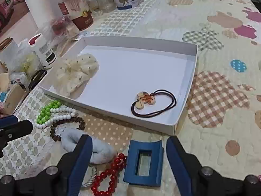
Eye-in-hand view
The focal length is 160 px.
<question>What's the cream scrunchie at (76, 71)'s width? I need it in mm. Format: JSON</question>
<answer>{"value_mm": 120}</answer>
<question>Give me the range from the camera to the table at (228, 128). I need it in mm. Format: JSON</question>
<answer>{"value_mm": 229}</answer>
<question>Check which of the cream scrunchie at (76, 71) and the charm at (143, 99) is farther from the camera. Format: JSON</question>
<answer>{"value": "cream scrunchie"}</answer>
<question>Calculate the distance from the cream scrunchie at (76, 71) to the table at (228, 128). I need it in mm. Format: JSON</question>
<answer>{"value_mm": 336}</answer>
